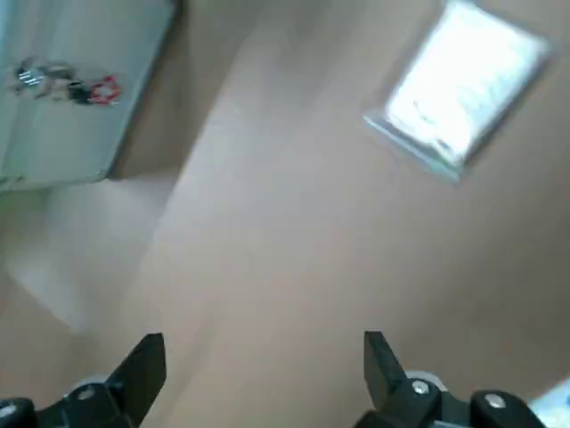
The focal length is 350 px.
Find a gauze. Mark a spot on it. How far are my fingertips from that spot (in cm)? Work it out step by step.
Where the fingertips would meet: at (267, 336), depth ≈ 15.6 cm
Gauze: at (462, 78), depth ≈ 26.7 cm
Forward = object depth - fingertip depth = 26.7 - 15.6 = 11.1 cm
Right of the fingertips ≈ 14.6 cm
Down from the fingertips ≈ -16.1 cm
Straight-line distance = sqrt(forward^2 + right^2 + down^2) = sqrt(11.1^2 + 14.6^2 + (-16.1)^2) = 24.4 cm
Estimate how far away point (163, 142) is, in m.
0.397
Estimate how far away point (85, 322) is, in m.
0.513
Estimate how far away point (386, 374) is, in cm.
10.7
